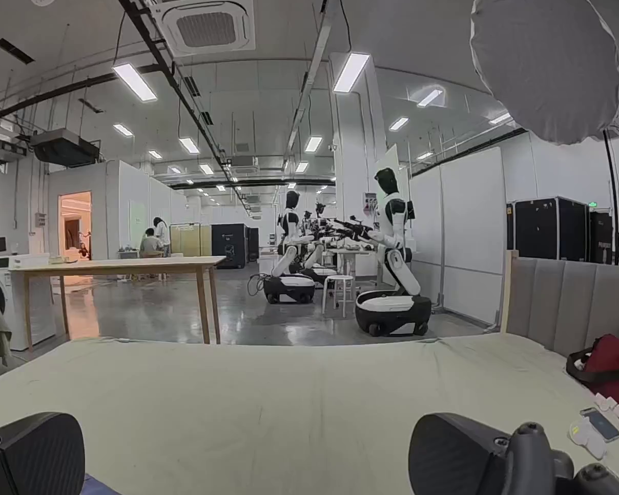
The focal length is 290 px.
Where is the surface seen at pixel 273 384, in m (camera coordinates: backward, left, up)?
(-0.765, 0.092, -0.388)

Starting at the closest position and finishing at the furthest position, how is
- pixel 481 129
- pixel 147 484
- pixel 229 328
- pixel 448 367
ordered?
pixel 147 484, pixel 448 367, pixel 229 328, pixel 481 129

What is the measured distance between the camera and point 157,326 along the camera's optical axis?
2785 millimetres

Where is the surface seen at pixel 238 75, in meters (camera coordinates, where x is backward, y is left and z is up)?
(-6.097, 1.480, 4.163)

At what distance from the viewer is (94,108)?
18.782 feet

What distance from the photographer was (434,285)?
11.750 feet

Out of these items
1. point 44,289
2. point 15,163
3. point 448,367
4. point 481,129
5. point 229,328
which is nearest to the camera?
point 448,367

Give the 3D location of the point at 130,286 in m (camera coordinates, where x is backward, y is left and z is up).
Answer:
(-5.417, 3.816, -0.796)

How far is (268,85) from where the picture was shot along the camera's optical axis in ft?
21.732

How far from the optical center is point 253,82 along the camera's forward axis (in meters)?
6.429

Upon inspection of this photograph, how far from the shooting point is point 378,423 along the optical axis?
0.573 meters

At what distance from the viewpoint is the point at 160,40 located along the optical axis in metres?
2.912

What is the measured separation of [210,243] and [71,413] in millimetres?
7304

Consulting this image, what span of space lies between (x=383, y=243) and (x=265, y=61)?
5.411 metres

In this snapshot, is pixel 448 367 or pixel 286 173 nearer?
pixel 448 367

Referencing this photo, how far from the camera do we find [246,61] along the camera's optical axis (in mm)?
5637

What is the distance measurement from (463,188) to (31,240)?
8584mm

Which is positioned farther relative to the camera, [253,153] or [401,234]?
[253,153]

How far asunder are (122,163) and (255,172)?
3727 mm

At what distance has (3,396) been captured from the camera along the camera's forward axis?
1.337ft

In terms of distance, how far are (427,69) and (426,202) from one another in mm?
4570

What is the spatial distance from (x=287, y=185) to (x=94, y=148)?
17.117ft

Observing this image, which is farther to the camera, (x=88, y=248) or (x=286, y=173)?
(x=286, y=173)
